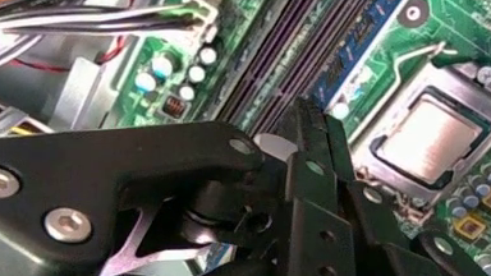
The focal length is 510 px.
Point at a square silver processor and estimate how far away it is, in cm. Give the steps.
Location: (435, 137)
Endpoints: (408, 171), (452, 110)
Size in pixels = √((452 − 408)² + (171 − 110)²) = 75 px
Actual size ≈ 3.2 cm
Distance from the camera = focal length × actual size ÷ size in pixels = 510 × 3.2 ÷ 75 = 21.8 cm
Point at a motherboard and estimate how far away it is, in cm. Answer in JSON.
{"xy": [481, 15], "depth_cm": 18.5}
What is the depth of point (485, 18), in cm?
18.5
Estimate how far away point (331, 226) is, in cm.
9.9
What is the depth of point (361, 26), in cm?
18.7
